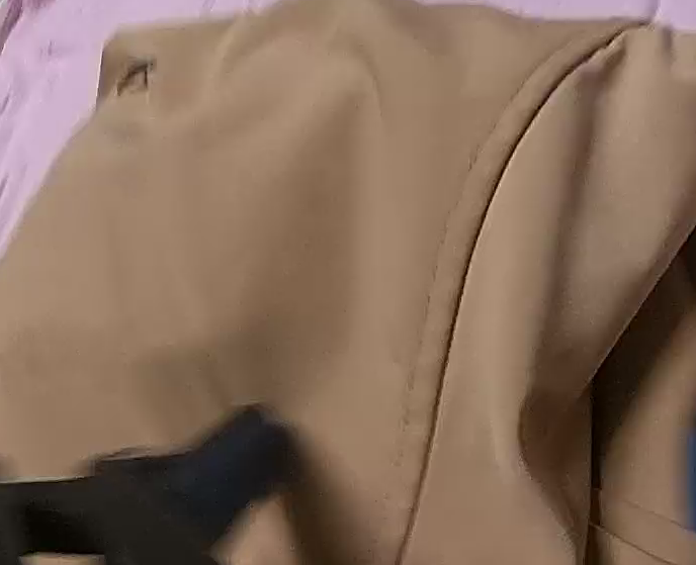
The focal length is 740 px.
farther object (point (5, 200) | point (651, 89)): point (5, 200)
depth at point (629, 58): 132 millimetres
point (600, 545) camera distance: 122 millimetres
